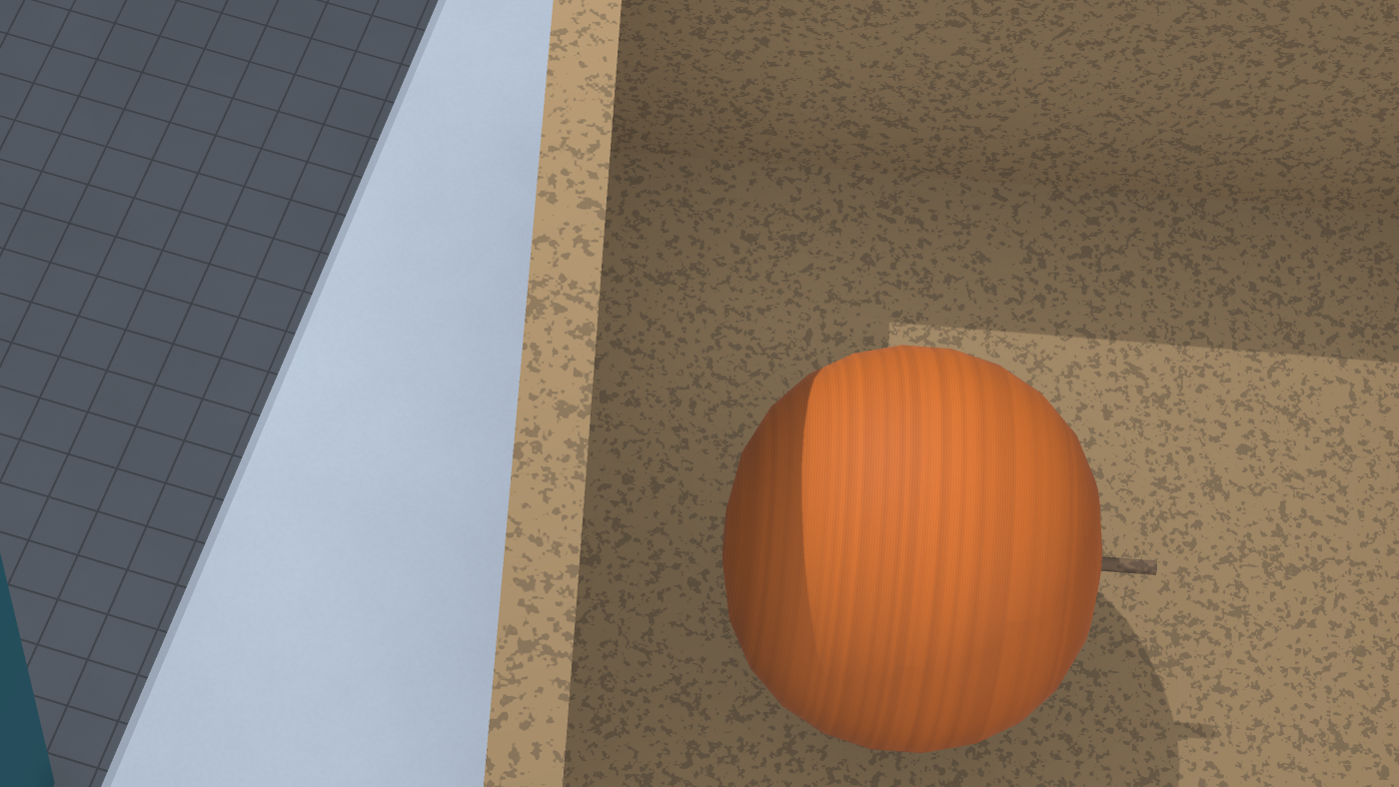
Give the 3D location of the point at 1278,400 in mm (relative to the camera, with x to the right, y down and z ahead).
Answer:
(110, 1, 617)

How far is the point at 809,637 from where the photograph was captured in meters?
0.530

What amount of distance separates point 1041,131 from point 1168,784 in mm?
130

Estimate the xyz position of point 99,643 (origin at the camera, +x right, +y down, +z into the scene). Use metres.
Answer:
(-0.269, 0.112, 1.457)

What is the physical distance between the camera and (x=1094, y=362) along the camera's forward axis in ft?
2.030

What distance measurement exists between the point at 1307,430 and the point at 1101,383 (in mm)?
40

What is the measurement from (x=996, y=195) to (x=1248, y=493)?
79mm

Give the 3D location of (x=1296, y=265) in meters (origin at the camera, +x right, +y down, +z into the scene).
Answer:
(0.116, -0.025, 0.634)

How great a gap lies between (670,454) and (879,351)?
0.209 feet

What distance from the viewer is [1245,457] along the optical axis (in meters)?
0.610

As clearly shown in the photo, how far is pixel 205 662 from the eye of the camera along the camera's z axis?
22.70 inches

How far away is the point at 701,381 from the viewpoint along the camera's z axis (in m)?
0.610

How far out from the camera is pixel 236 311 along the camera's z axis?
5.091 feet

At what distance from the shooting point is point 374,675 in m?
0.578

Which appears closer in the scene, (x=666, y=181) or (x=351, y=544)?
(x=351, y=544)

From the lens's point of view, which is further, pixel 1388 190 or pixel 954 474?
pixel 1388 190

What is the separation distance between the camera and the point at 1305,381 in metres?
0.620

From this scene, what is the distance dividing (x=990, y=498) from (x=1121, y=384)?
10.0cm

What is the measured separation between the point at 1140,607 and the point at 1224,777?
3.6 cm

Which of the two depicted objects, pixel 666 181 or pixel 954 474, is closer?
pixel 954 474

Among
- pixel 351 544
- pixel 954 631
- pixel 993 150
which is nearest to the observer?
pixel 954 631

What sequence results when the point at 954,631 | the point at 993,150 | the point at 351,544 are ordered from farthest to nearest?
the point at 993,150 → the point at 351,544 → the point at 954,631

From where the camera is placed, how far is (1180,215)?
2.092 feet
